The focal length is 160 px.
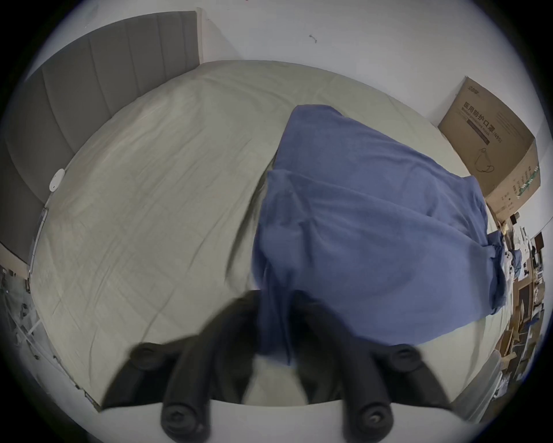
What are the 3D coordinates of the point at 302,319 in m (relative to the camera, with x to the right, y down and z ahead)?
(0.015, 0.057, 0.085)

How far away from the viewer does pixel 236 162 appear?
0.17 meters

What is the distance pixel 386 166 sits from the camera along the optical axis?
0.20 meters

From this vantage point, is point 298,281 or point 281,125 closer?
point 298,281

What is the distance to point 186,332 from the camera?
0.296 ft

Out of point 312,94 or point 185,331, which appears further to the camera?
point 312,94

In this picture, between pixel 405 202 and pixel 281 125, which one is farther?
pixel 281 125

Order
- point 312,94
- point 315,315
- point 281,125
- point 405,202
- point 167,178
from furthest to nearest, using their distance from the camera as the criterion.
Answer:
point 312,94
point 281,125
point 405,202
point 167,178
point 315,315

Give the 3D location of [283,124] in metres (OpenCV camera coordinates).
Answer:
(0.010, -0.144, 0.214)

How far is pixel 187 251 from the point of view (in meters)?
0.12

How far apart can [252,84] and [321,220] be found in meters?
0.37

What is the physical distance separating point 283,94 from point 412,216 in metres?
0.33

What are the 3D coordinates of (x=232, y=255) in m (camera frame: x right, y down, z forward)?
(-0.035, 0.026, 0.123)

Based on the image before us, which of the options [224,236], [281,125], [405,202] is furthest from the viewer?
[281,125]

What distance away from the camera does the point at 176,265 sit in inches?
4.45

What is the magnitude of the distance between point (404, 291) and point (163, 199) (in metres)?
0.28

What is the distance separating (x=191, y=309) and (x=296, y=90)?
1.430 ft

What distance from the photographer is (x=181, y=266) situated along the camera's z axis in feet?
0.37

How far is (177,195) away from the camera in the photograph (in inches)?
5.61

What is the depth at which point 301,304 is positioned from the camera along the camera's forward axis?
0.10m

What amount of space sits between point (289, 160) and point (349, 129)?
152 mm

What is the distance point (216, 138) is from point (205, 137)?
0.02 m

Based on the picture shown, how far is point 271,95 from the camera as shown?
0.27m
